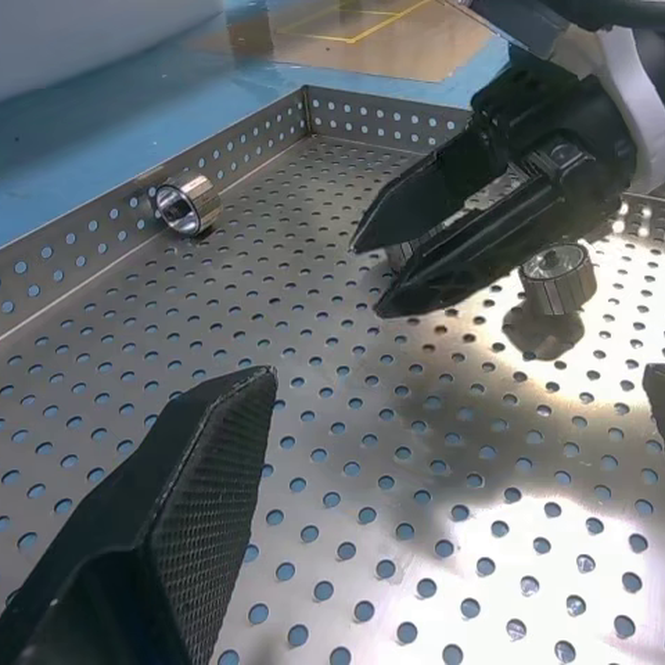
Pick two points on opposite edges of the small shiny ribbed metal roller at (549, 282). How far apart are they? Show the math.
True size ~ 3.4 cm
Opposite edges: (525, 291), (594, 268)
Size in the image = sqrt((594 - 525)**2 + (291 - 268)**2) = 73 px
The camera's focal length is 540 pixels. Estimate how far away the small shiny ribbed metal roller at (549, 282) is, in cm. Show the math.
Depth = focal length * true size / size in the image = 540 * 3.4 / 73 = 25.2 cm
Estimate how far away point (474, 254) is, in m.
0.18
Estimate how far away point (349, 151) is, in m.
0.43
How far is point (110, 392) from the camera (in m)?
0.24
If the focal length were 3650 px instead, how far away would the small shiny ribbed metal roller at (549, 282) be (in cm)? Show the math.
Depth = focal length * true size / size in the image = 3650 * 3.4 / 73 = 170.0 cm
